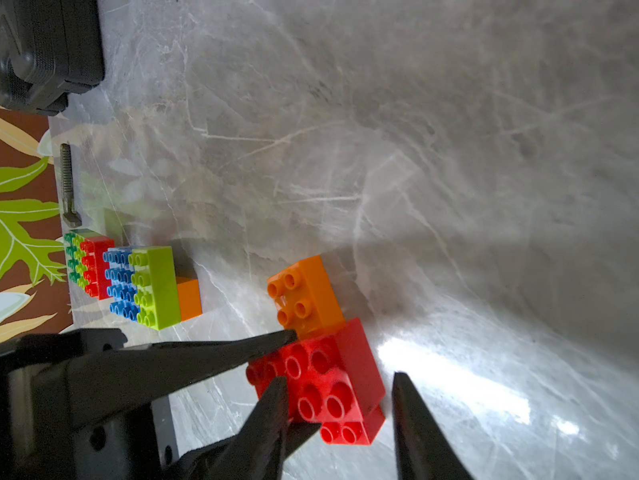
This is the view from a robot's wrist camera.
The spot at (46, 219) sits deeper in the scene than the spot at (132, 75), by 0.282 meters.
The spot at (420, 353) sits 0.136 meters from the camera.
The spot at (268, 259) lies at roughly 0.196 meters from the camera.
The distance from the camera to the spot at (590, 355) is 0.096 meters.
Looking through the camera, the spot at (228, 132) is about 0.205 meters away.
